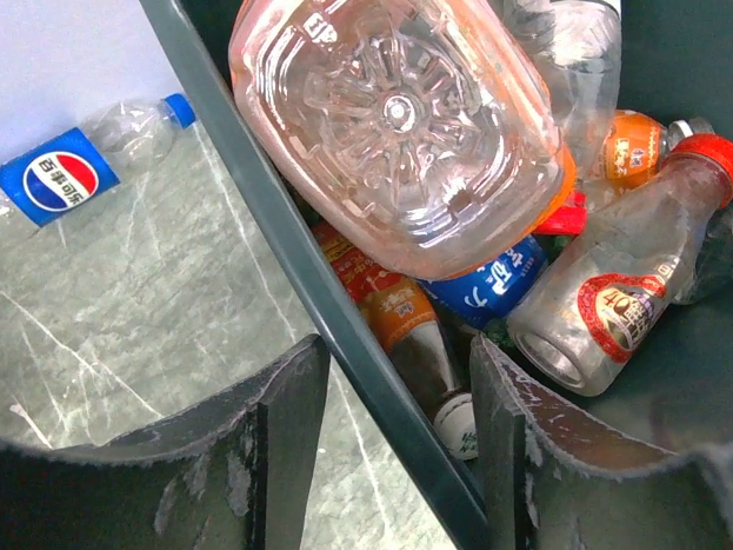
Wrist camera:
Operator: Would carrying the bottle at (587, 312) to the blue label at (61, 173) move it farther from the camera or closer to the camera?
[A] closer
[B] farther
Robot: [B]
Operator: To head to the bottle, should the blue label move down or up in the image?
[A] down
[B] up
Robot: [A]
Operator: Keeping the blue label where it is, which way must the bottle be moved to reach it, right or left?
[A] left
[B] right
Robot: [A]
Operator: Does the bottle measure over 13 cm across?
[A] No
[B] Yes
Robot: [A]
